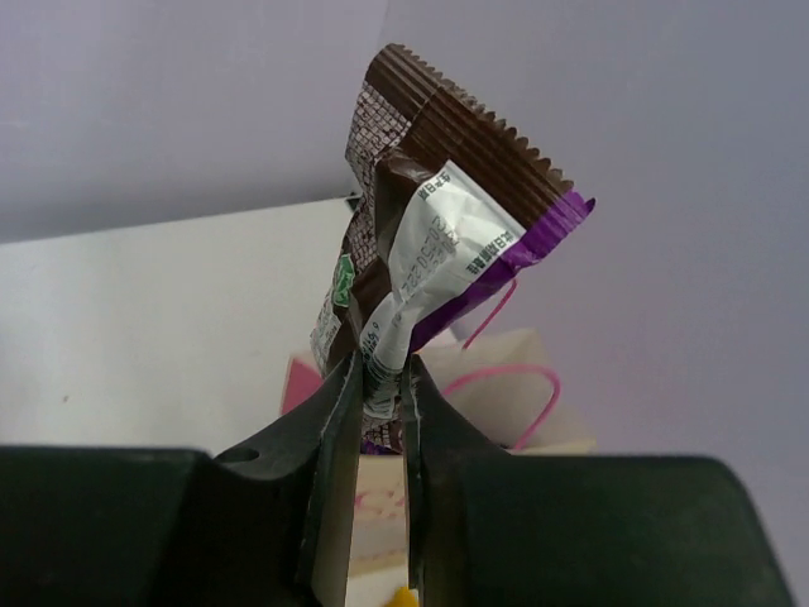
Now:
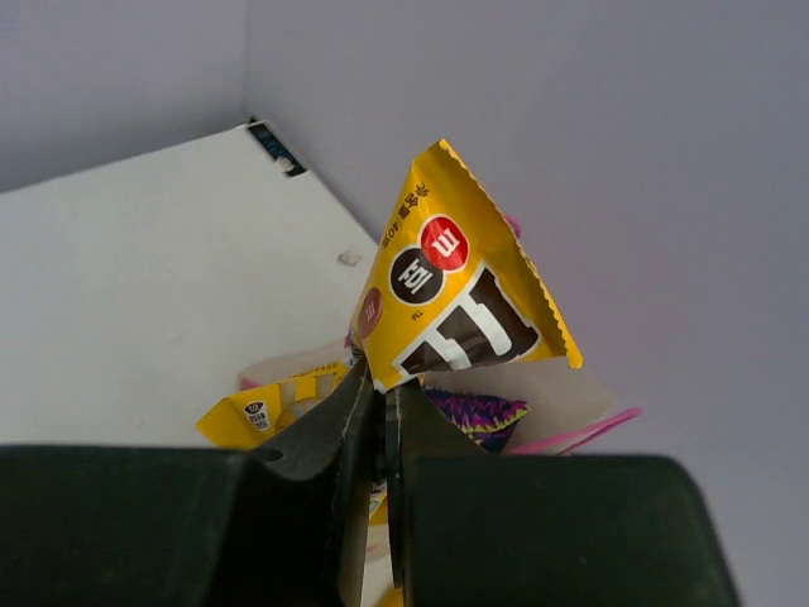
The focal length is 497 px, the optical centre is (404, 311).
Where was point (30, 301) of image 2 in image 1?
[154, 304]
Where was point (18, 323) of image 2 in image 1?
[142, 318]
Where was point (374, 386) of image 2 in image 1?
moved
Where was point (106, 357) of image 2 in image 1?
[198, 355]
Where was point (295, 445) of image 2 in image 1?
on the gripper
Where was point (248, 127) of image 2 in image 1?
[347, 199]
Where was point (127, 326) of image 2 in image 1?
[218, 335]
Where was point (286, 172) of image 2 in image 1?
hidden
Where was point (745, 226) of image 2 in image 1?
[737, 314]
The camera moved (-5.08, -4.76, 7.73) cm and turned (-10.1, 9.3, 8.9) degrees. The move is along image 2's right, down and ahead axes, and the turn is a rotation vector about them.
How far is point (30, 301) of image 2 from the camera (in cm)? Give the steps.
Match in image 1: (154, 304)
Lens distortion: small
With the camera's turn undone = (154, 304) rotated by (10.1, -9.3, -8.9) degrees = (34, 261)
Disparity in y = 261 − 301 = -40 px
Pixels from centre = 261 − 311 = -50 px
Depth = (focal length × move down − pixels from centre × move ahead) ÷ disparity = (497 × (-4.76) − (-50) × 7.73) ÷ (-40) = (-2365.72 − (-386.5)) ÷ (-40) = -1979.22 ÷ (-40) = 49.5 cm
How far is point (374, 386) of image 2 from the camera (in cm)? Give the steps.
Match in image 1: it moved, so can't triangulate
Depth by eye ≈ 12.0 cm
